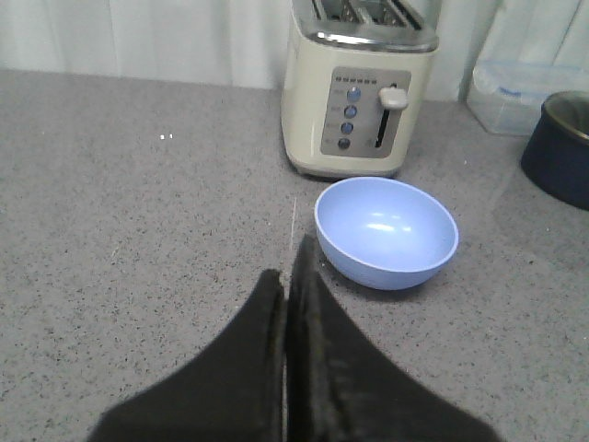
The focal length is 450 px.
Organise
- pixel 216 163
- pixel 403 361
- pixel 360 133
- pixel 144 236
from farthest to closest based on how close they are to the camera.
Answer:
pixel 216 163 > pixel 360 133 > pixel 144 236 > pixel 403 361

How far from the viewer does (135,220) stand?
0.469 meters

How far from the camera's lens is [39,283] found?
1.303 ft

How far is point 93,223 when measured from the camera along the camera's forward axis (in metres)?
0.461

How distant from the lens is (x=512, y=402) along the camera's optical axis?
351 millimetres

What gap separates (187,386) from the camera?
2.43 inches

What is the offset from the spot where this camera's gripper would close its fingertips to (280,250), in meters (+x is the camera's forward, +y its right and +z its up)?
(0.340, -0.014, -0.015)

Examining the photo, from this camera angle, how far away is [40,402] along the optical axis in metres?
0.318

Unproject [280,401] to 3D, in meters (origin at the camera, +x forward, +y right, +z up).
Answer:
(0.077, -0.002, -0.033)

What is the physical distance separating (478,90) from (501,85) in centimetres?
5.2

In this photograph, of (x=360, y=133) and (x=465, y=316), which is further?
(x=360, y=133)

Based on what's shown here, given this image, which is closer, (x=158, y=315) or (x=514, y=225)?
(x=158, y=315)

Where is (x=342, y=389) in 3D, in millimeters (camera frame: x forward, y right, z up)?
(63, 7, -26)

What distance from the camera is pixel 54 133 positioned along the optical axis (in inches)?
22.80

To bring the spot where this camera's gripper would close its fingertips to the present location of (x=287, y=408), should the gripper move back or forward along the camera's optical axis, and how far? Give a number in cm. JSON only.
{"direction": "back", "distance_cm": 1.8}

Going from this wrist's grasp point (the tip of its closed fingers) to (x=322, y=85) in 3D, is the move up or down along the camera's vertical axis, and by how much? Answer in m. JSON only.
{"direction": "up", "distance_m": 0.154}

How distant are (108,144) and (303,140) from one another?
24.9cm

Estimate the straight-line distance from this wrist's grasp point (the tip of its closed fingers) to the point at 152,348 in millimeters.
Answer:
278

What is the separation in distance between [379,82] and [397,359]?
0.268 m

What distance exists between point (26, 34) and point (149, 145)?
0.950 ft

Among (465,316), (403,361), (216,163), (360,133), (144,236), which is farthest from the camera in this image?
(216,163)

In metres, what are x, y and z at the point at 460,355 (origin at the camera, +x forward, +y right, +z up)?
(0.380, 0.138, -0.127)

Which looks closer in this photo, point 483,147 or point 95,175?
point 95,175

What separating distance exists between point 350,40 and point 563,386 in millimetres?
354

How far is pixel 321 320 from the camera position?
8.7 centimetres

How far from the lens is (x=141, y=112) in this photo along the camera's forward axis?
2.106 feet

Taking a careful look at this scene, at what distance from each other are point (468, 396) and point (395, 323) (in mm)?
79
